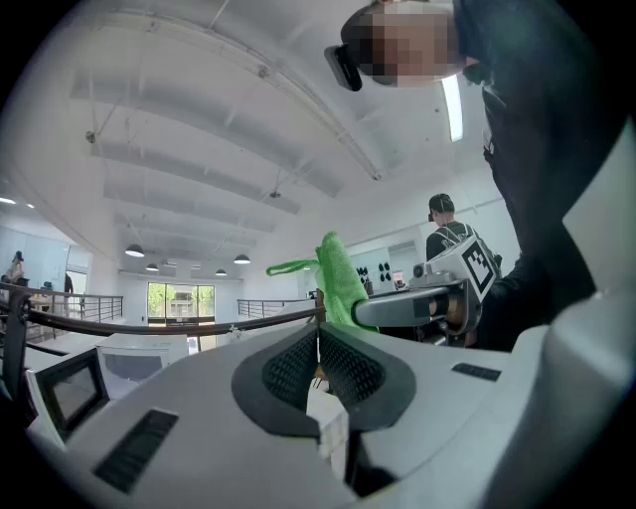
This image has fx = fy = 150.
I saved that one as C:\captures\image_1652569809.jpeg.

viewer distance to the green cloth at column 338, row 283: 0.15 metres
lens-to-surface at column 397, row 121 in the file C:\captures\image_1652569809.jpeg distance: 1.74 metres
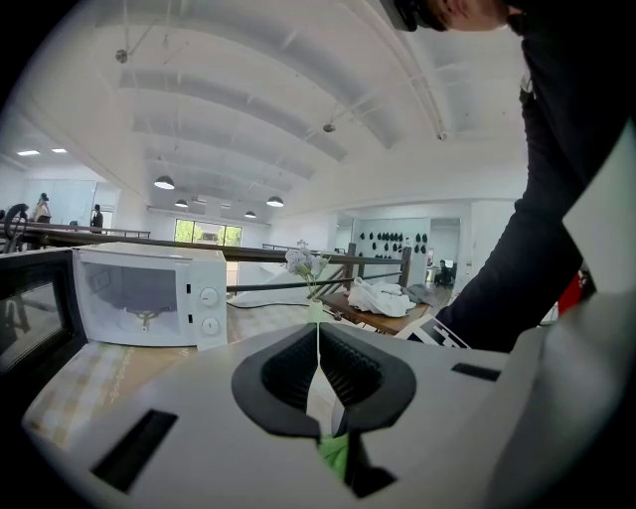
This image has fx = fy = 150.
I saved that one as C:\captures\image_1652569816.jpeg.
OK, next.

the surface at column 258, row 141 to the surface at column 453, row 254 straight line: 6.09 metres
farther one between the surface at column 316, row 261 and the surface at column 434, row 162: The surface at column 434, row 162
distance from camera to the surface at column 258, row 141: 3.11 metres
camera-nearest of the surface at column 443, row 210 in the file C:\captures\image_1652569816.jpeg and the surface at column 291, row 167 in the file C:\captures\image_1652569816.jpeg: The surface at column 443, row 210 in the file C:\captures\image_1652569816.jpeg
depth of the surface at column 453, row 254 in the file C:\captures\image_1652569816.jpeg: 3.48 metres
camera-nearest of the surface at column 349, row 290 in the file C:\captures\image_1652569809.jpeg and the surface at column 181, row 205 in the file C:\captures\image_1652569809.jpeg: The surface at column 349, row 290 in the file C:\captures\image_1652569809.jpeg
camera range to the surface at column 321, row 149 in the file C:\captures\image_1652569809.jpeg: 2.41 metres
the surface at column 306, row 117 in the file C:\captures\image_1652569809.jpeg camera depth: 1.79 metres
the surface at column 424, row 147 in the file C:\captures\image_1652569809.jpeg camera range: 2.14 metres
